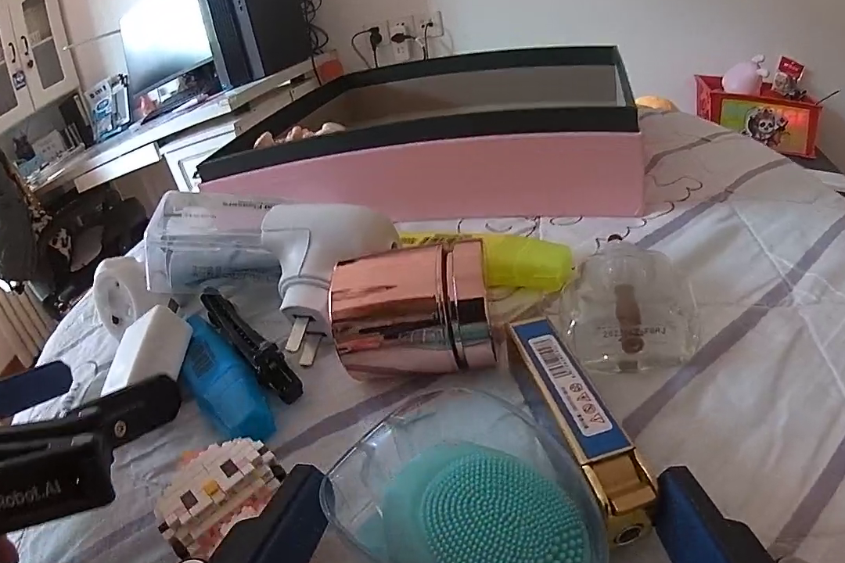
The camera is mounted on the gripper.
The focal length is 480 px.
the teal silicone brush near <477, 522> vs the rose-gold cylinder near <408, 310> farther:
The rose-gold cylinder
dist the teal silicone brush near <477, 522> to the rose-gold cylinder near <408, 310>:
7.1 cm
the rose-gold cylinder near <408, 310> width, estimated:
4.9 cm
